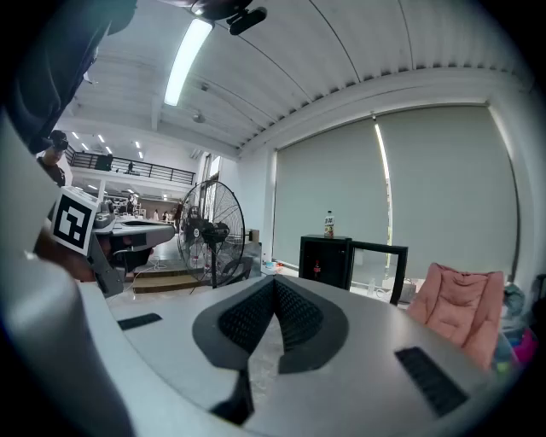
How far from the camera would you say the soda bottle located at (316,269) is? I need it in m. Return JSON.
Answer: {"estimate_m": 1.05}
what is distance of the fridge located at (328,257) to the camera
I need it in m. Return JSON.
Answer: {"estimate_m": 0.98}
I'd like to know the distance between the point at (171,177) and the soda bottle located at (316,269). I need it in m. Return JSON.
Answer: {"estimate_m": 8.28}
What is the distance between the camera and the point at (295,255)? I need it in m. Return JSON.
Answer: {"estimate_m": 1.95}
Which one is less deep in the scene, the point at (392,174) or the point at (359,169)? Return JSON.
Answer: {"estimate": "point at (392,174)"}
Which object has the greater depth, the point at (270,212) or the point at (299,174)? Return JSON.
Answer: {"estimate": "point at (270,212)"}
